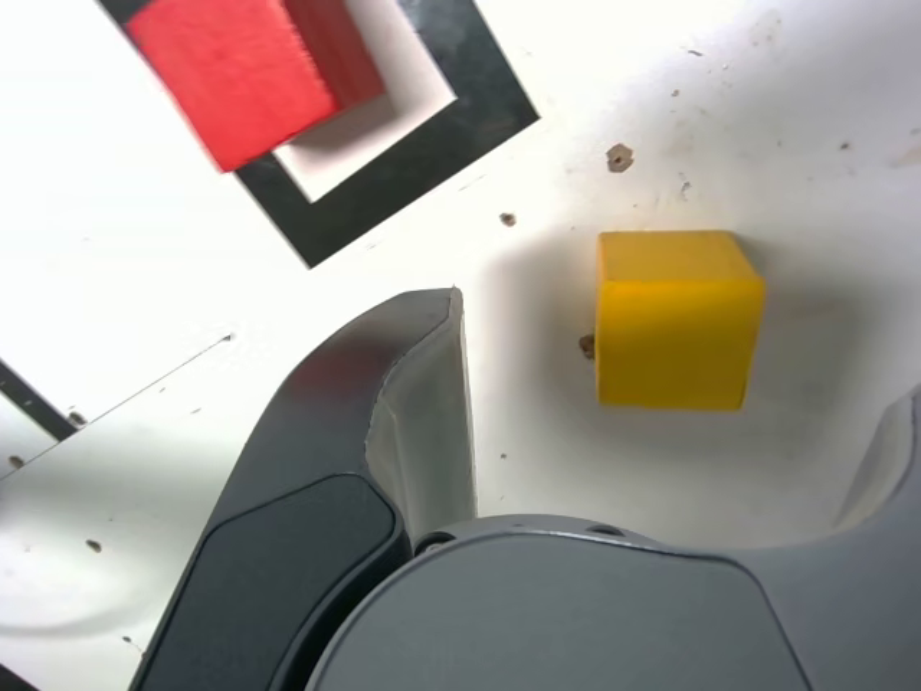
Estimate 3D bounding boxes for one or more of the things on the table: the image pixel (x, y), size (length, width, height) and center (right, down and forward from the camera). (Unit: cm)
yellow cube: [678, 317]; [3.8, 3.6, 4.9]; [5.9, -1.1, 16.3] cm

